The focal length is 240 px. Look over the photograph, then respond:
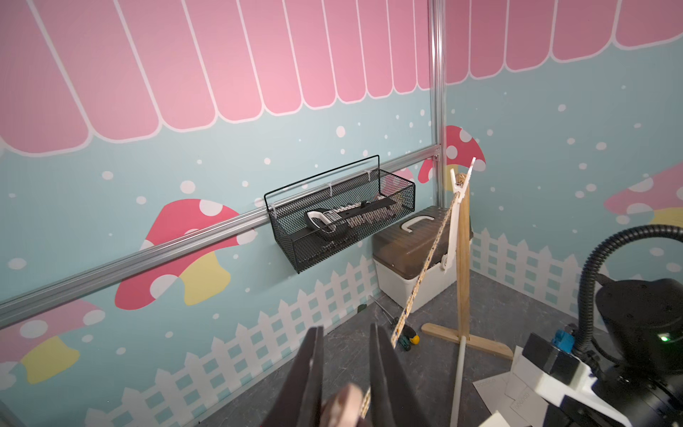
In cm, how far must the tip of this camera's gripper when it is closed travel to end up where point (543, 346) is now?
25.6

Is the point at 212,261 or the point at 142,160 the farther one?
the point at 212,261

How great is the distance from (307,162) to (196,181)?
0.889ft

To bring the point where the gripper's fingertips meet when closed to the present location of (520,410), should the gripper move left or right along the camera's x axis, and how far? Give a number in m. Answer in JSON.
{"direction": "right", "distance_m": 0.368}

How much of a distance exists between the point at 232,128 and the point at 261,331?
51.5 cm

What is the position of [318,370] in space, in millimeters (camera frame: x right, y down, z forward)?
(-8, 50, 77)

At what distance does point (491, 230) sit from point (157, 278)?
0.98 meters

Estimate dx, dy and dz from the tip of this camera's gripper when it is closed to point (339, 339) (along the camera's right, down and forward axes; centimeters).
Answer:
(-1.5, 32.9, 63.4)

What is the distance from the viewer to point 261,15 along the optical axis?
53.5cm

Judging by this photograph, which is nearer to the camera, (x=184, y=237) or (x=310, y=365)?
(x=310, y=365)

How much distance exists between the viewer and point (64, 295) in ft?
1.38

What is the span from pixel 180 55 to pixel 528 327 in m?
1.04

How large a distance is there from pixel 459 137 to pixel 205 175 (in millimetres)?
793

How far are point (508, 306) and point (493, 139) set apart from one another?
19.13 inches

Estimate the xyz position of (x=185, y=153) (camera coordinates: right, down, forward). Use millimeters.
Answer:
(-335, -106, 502)

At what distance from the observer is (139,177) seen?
18.32 inches

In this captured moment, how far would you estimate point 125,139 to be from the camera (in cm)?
44.5

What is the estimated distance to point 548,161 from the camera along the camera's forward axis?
25.35 inches

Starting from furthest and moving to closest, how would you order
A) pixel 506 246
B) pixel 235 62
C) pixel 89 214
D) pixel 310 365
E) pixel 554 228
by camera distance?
pixel 506 246 → pixel 554 228 → pixel 235 62 → pixel 89 214 → pixel 310 365

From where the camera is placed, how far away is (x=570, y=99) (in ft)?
1.87

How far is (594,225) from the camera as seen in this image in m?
0.60

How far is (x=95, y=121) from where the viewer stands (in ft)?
1.37

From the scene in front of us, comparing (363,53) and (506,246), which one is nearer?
(363,53)

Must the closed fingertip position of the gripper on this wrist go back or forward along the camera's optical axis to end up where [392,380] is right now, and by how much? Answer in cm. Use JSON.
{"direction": "back", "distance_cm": 2.8}

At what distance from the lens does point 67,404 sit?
46.6 centimetres

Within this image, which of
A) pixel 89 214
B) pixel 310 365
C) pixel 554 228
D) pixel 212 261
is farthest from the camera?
pixel 554 228

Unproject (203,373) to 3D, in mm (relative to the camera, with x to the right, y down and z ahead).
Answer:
(-358, 394, 605)
